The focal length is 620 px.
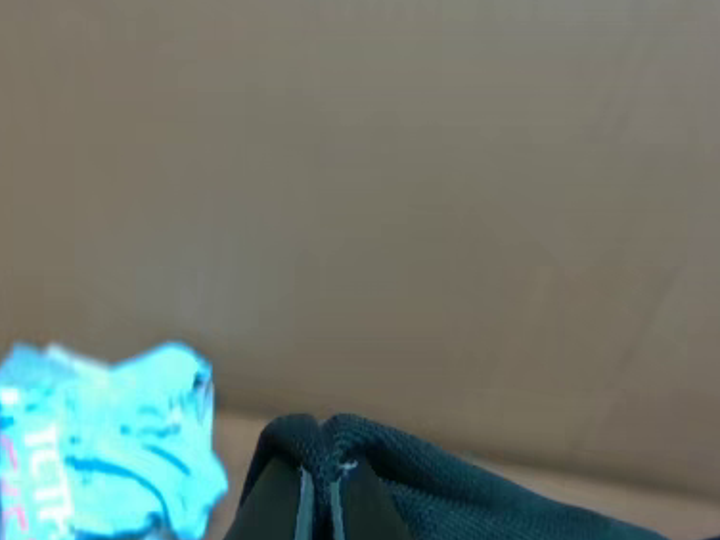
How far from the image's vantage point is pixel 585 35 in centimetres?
54.4

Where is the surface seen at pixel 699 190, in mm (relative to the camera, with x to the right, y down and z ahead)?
(331, -78, 621)

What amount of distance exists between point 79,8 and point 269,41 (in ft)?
0.608

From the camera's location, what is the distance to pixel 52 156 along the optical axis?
2.170 ft

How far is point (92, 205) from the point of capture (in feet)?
2.279

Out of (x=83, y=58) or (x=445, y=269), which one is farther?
(x=445, y=269)

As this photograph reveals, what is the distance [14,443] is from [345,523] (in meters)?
0.708

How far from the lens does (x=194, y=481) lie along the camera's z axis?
650 millimetres

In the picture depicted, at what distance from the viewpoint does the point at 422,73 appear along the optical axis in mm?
575

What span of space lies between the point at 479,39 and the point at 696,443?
23.53 inches

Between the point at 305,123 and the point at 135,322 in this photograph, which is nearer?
the point at 305,123

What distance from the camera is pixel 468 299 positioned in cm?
72.1

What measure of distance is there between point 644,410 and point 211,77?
648 mm

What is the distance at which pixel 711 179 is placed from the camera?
2.009 feet

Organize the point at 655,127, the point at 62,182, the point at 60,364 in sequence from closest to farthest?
the point at 655,127 < the point at 62,182 < the point at 60,364

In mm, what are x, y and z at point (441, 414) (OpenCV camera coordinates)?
(106, 190, 834)

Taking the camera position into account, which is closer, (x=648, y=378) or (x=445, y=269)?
(x=445, y=269)

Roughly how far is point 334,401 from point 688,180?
19.38 inches

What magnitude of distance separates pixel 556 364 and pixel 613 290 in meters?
0.122

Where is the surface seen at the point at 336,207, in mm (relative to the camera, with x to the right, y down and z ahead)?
(-26, -67, 666)

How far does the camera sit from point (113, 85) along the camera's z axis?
23.87 inches

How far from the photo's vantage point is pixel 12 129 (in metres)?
0.647

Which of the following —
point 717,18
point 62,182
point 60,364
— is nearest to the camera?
point 717,18
